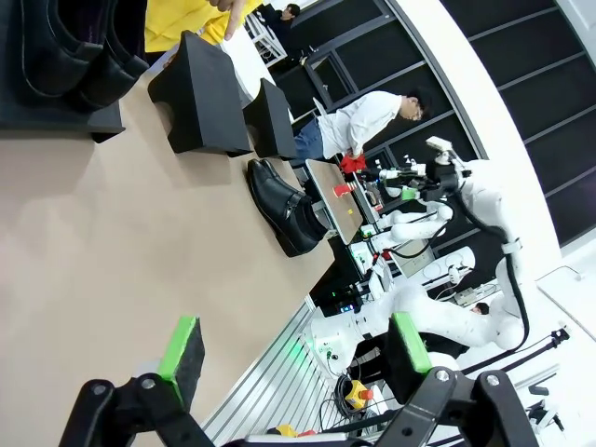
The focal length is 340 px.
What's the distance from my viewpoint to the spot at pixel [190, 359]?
0.12 metres.
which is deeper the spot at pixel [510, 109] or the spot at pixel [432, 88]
The spot at pixel [432, 88].
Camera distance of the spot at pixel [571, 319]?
2.64 metres.
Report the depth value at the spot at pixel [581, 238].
3.41 metres.
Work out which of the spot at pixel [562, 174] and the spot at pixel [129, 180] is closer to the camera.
The spot at pixel [129, 180].
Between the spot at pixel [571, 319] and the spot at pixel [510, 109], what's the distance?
2.63 metres.
